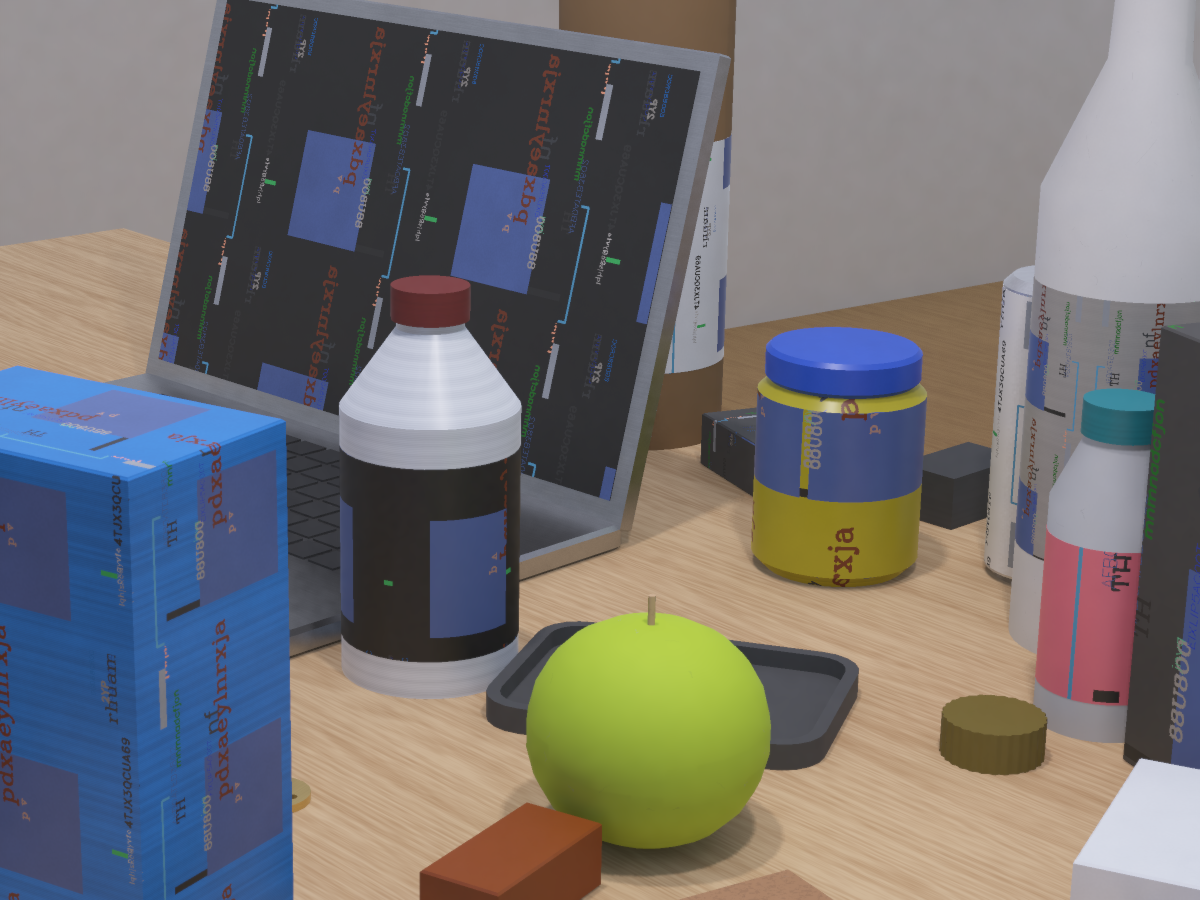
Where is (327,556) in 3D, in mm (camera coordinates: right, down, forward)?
(-116, 45, 1075)

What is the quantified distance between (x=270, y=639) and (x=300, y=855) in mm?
148

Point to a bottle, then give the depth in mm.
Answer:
(429,505), 938 mm

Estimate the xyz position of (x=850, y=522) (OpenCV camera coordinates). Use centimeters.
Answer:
(10.7, 3.1, 107.4)

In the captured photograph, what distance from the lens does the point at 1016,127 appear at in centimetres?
442.0

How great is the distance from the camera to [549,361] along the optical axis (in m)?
1.16

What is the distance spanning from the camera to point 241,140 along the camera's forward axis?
1.31 m

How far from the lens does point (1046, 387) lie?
991 mm

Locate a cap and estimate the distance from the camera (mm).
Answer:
(993, 734), 902 mm

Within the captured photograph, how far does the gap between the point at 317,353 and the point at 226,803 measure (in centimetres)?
58.0

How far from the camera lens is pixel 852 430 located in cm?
106.2

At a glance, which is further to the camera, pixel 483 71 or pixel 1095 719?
pixel 483 71

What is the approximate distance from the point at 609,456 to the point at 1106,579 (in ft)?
0.93

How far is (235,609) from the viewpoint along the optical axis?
692 mm

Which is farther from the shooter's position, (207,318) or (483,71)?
(207,318)

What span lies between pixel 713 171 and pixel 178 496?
629 mm

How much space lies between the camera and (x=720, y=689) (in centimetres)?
81.4

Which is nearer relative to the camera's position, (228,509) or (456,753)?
(228,509)

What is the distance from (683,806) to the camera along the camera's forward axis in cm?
81.0
